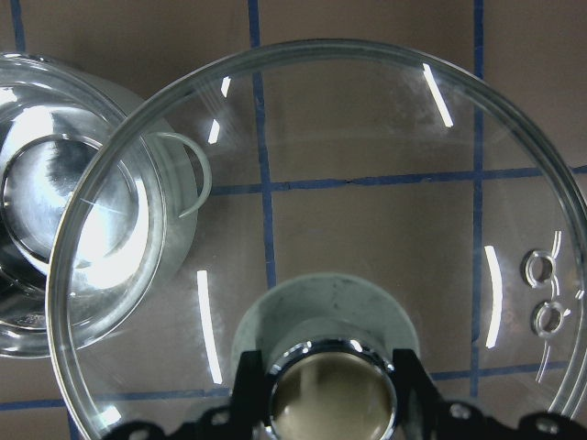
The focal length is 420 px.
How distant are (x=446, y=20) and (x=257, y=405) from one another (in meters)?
0.446

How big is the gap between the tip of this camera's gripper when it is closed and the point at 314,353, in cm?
3.1

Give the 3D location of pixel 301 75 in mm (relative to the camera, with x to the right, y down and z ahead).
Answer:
(2, -150, 449)

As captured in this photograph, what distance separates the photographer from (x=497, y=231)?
0.483 metres

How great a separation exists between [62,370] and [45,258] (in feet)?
0.893

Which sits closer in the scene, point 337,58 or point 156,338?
point 337,58

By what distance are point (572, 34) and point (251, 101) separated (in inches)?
13.89

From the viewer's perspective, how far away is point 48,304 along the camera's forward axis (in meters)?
0.187

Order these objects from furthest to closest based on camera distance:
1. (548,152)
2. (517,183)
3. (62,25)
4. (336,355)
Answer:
(517,183), (62,25), (548,152), (336,355)

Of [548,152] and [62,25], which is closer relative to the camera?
[548,152]

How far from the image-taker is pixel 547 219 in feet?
1.587

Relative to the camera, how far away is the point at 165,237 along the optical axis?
1.116 feet

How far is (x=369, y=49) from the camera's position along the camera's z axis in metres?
0.179

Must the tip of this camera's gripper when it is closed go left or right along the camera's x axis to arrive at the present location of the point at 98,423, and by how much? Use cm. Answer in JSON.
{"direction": "left", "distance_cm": 10.2}

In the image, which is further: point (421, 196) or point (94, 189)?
point (421, 196)

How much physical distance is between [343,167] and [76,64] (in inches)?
11.81

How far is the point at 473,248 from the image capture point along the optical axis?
485mm

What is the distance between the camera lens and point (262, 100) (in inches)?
17.76

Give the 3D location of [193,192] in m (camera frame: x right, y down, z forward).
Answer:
(-0.094, -0.021, 0.375)

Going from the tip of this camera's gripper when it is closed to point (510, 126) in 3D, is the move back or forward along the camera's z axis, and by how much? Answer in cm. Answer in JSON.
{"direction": "forward", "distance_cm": 2.3}

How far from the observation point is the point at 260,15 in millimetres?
439

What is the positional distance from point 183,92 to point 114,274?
0.970ft

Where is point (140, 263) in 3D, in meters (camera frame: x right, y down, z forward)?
(-0.132, 0.039, 0.353)

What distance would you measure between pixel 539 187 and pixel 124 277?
45.8 cm

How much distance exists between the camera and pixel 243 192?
1.527 feet

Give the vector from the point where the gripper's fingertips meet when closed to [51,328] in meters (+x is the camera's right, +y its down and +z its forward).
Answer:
(-0.122, -0.010, 0.030)

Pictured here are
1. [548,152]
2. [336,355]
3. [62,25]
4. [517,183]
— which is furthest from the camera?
[517,183]
